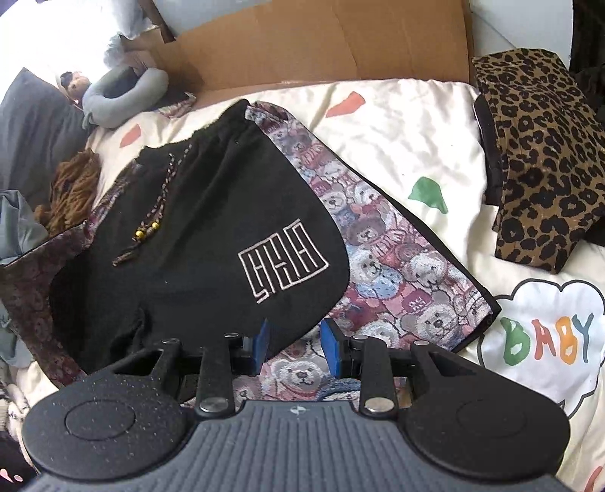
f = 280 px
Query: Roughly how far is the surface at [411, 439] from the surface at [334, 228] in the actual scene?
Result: around 0.267 meters
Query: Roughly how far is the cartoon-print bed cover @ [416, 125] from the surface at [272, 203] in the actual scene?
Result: around 0.238 meters
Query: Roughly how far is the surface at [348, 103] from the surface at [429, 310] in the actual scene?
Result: around 0.378 meters
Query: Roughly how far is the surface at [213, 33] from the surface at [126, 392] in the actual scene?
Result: around 0.801 meters
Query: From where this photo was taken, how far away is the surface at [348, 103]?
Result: around 0.432 meters
